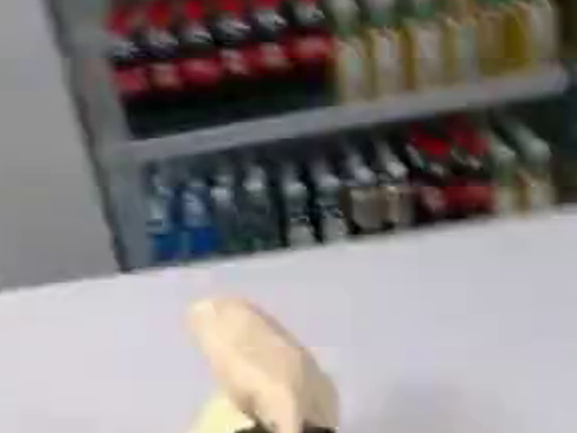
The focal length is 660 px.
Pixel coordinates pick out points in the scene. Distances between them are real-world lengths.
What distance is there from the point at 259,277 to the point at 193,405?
0.17 m

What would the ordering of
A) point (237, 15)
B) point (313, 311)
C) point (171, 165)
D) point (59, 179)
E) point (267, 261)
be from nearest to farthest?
point (313, 311) < point (267, 261) < point (237, 15) < point (171, 165) < point (59, 179)

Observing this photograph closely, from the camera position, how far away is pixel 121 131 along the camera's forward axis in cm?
134.7

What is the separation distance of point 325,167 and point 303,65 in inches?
9.70

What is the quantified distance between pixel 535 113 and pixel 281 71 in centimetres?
58.4

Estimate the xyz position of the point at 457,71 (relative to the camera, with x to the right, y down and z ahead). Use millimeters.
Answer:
(324, -278, 1333)

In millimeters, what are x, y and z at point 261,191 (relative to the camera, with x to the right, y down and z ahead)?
(-58, -50, 1377)

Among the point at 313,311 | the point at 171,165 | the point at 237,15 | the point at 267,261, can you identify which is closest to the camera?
the point at 313,311

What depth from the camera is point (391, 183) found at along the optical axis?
138.3 cm

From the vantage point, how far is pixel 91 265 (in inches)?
81.89

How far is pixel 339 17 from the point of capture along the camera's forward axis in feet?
4.25

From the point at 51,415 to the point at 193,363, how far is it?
10.6cm

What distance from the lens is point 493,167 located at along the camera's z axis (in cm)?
140.4

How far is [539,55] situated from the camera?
1329mm

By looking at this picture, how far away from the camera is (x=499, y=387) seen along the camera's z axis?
0.41 meters

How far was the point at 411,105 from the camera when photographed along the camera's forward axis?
1.31 metres

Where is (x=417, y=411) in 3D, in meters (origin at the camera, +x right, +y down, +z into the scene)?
(0.078, 0.119, 0.398)

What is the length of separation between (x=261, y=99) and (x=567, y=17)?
0.59 metres

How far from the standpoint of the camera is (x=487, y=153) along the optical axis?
1.39m

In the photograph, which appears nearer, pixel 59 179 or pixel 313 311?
pixel 313 311

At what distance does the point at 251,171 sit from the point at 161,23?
359mm

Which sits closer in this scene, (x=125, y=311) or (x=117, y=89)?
(x=125, y=311)

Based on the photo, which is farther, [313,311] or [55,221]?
[55,221]
